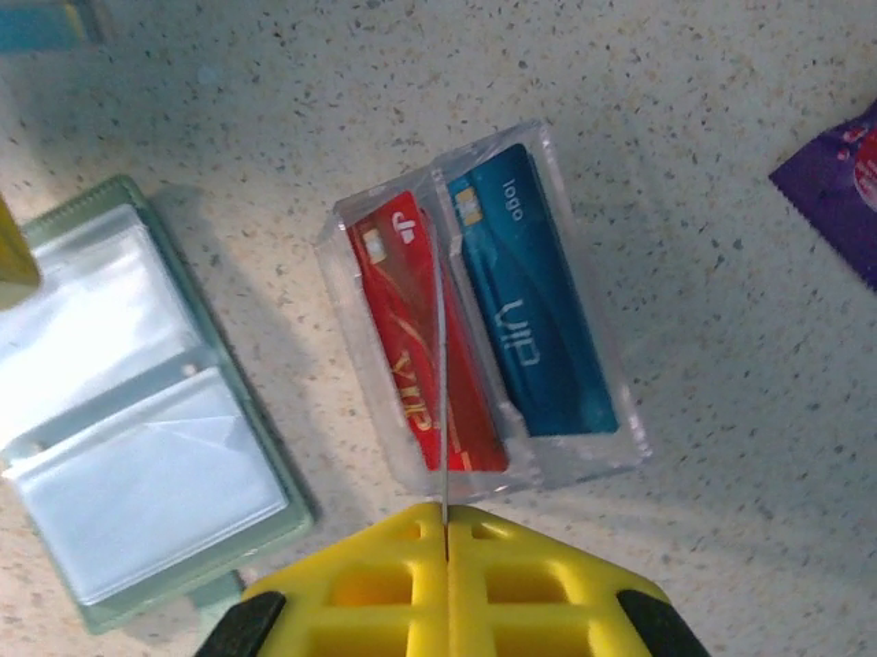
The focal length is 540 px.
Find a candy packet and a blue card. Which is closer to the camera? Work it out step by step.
Candy packet: at (829, 178), depth ≈ 19.9 cm
Blue card: at (513, 253), depth ≈ 16.1 cm
Depths: 16.1 < 19.9
Answer: blue card
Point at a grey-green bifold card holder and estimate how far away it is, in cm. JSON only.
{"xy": [151, 475], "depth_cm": 21.1}
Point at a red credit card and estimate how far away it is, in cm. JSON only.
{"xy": [391, 240], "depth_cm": 17.5}
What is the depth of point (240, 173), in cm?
21.1
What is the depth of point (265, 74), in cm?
20.9
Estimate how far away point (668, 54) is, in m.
0.206
